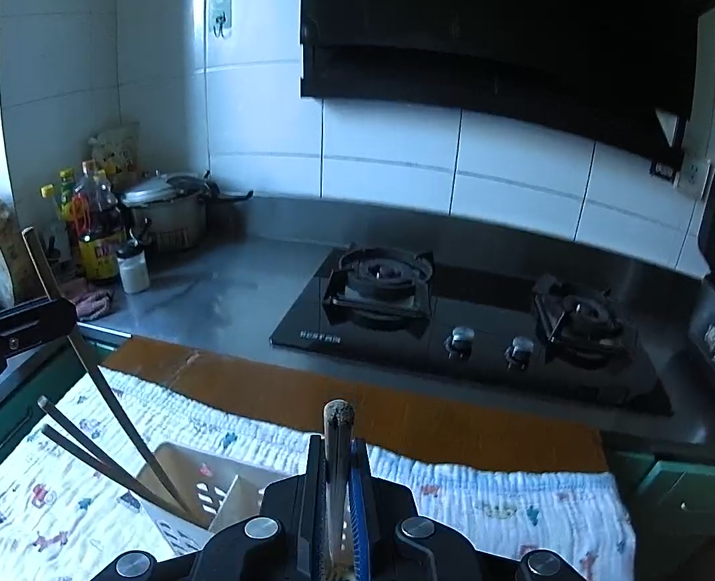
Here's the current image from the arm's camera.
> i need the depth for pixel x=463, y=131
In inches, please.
35.6 inches
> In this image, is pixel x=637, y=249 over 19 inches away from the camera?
yes
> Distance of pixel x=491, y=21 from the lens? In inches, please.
27.2 inches
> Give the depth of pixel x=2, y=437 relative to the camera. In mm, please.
518 millimetres
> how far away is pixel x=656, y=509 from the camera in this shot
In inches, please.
21.2 inches
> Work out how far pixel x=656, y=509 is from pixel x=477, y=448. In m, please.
0.462 metres
